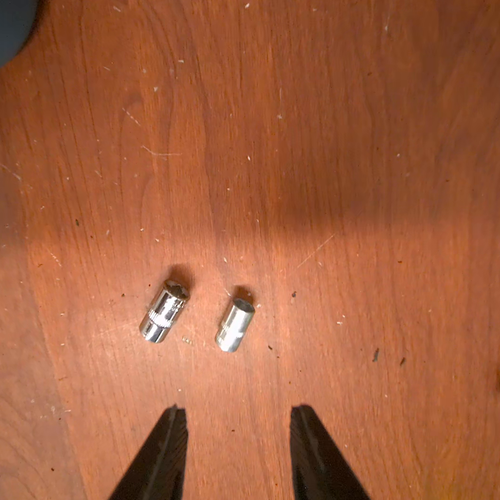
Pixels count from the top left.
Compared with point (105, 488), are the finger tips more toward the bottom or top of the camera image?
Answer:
top
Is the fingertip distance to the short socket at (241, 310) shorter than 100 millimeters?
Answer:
yes
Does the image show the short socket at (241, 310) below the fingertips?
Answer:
no
